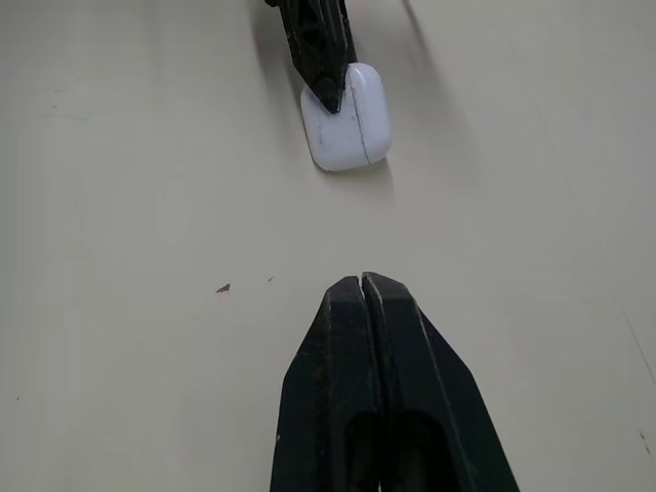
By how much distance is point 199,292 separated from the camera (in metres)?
0.174

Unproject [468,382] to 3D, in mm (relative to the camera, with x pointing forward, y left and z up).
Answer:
(65, -23, -22)

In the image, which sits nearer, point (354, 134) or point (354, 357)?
point (354, 357)

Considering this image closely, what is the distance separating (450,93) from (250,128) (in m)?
0.133

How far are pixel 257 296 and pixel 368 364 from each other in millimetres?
120

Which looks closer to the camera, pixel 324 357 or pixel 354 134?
pixel 324 357

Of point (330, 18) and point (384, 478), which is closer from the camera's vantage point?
point (384, 478)

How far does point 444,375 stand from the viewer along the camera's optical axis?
0.064 meters

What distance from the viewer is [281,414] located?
0.062 metres

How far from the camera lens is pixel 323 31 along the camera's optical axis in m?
0.186

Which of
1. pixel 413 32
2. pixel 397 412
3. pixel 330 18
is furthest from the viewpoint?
pixel 413 32

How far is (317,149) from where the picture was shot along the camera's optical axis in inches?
8.26

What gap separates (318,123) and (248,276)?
0.286 ft

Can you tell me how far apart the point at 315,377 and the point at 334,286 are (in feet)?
0.091

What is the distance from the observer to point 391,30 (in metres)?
0.266

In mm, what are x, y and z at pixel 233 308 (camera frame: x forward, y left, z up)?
(174, 40, -26)

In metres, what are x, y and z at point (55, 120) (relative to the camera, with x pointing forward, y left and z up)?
(0.194, 0.132, 0.062)

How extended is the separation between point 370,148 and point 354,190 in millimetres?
25

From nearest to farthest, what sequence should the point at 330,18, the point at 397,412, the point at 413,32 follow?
the point at 397,412 < the point at 330,18 < the point at 413,32

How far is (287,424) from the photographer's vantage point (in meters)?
0.060

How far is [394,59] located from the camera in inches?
10.06

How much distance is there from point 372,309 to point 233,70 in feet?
0.653

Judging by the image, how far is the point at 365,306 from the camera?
0.077 m
